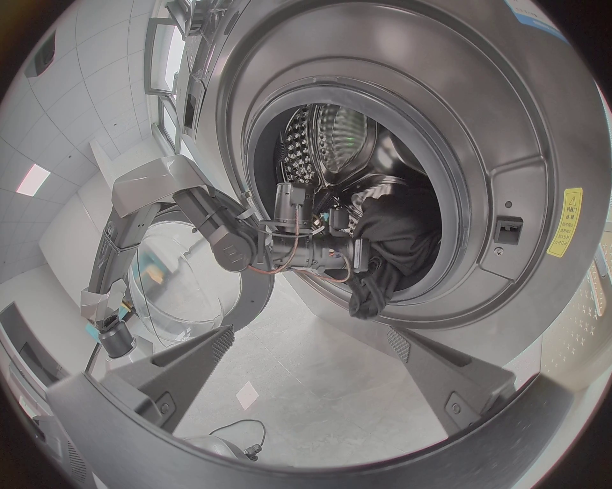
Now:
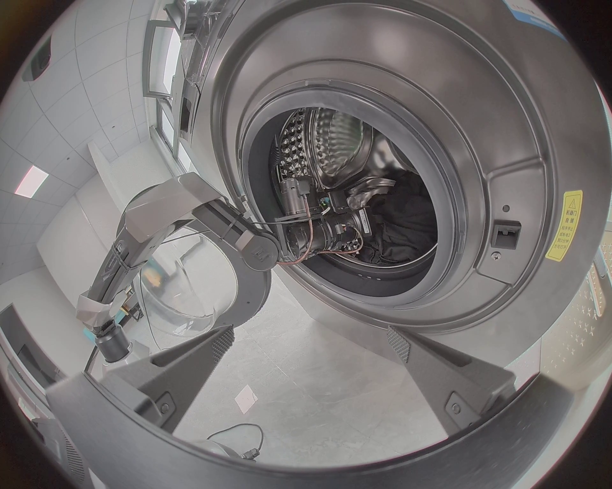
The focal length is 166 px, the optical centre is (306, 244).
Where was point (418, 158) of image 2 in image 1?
[423, 153]
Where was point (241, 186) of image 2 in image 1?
[245, 182]
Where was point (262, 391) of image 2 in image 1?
[264, 387]
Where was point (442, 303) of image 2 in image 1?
[445, 298]
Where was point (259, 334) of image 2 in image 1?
[262, 331]
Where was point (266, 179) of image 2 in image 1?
[271, 175]
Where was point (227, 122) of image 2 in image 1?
[232, 118]
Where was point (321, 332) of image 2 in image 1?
[323, 329]
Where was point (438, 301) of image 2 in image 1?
[441, 296]
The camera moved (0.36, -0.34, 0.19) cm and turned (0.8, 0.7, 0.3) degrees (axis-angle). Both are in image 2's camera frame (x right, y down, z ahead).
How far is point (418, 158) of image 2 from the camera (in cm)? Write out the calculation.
Same point in image 1: (423, 153)
Lens distortion: too large to triangulate
Estimated depth ≈ 9.1 cm
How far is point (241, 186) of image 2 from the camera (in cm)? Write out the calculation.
Same point in image 1: (245, 182)
Lens distortion: small
With the camera's turn undone = (245, 182) rotated by (-0.8, -0.7, -0.3) degrees = (243, 185)
Disparity in x = 243 − 241 = 2 px, too small to triangulate
Estimated depth ≈ 29.5 cm
